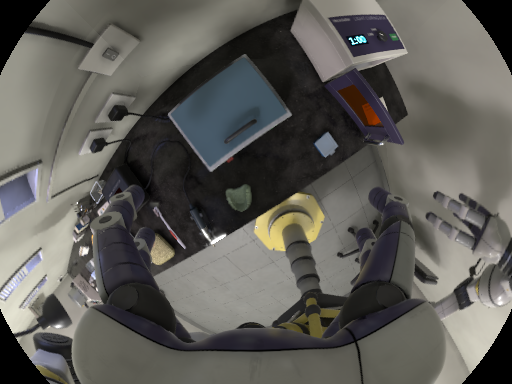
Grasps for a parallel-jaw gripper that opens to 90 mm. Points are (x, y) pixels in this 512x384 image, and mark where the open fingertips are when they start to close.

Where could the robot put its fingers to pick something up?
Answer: [[195, 224], [210, 217]]

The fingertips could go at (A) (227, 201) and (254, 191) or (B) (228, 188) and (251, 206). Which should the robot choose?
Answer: A

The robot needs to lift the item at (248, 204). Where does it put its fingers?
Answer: [[227, 201], [254, 192]]

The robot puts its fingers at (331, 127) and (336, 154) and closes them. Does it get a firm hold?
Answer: No

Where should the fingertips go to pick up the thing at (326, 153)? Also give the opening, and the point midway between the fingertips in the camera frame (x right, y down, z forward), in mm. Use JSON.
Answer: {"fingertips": [[316, 134], [331, 153]], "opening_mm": 73, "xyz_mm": [187, -131, 427]}

